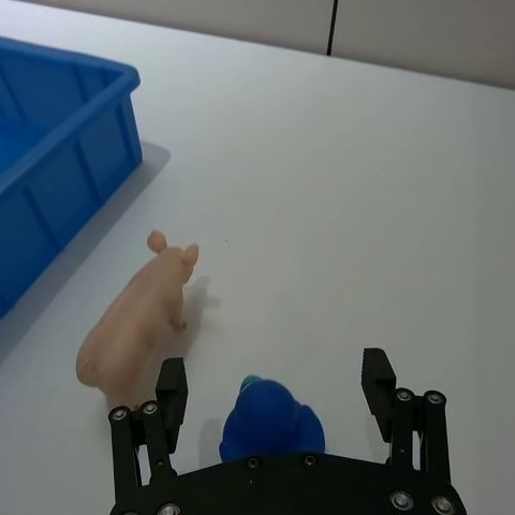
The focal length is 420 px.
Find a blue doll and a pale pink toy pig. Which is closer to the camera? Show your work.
Blue doll: pixel (273, 422), depth ≈ 16.4 cm
Pale pink toy pig: pixel (136, 323), depth ≈ 19.1 cm
Comparison: 16.4 < 19.1
Answer: blue doll
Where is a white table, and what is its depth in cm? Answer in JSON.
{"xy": [403, 216], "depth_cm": 30.8}
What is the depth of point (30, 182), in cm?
22.8
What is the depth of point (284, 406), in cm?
16.7
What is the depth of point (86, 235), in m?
0.288
